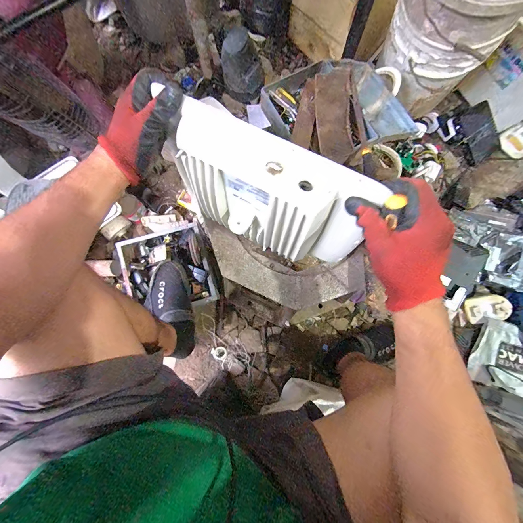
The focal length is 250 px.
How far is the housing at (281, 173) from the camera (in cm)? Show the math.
Edge pixels: (182, 102), (388, 197)
Real size ≈ 34.3 cm
Size in pixels = √((388 - 182)² + (197 - 102)²) = 227 px
Distance = focal length × real size / size in pixels = 250 × 34.3 / 227 = 37.8 cm
